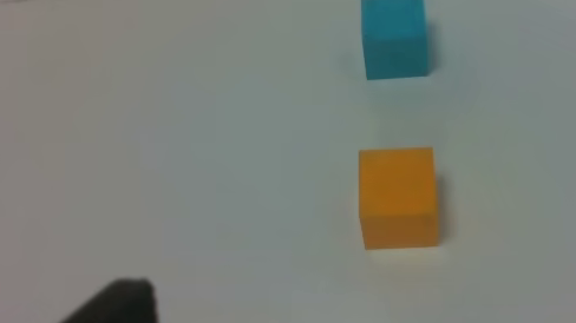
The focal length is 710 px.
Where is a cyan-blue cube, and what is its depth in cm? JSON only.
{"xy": [394, 34], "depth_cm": 43.2}
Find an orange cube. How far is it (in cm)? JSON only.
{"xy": [399, 197], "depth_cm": 36.4}
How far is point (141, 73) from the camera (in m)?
0.48
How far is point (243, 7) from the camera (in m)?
0.51
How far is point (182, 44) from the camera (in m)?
0.49
